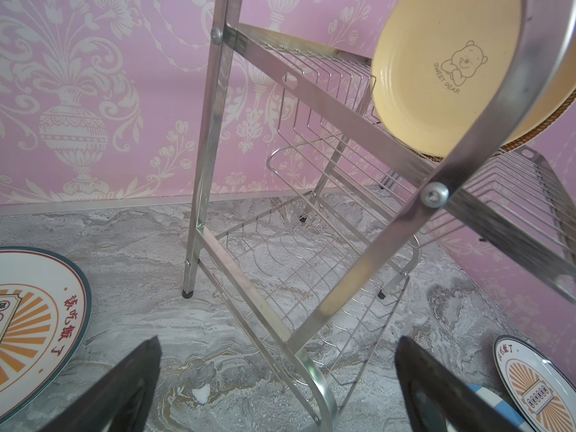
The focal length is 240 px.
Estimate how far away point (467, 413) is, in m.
0.062
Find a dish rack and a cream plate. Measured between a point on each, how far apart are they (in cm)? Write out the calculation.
Dish rack: pixel (307, 270), depth ≈ 48.9 cm
Cream plate: pixel (12, 296), depth ≈ 29.3 cm
Difference across the image ≈ 38.3 cm
Depth difference = 48.9 - 29.3 = 19.6 cm
Total distance = sqrt(difference across the image^2 + depth difference^2) = sqrt(38.3^2 + 19.6^2) = 43.0 cm
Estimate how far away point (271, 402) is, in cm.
31.5
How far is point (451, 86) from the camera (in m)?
0.298
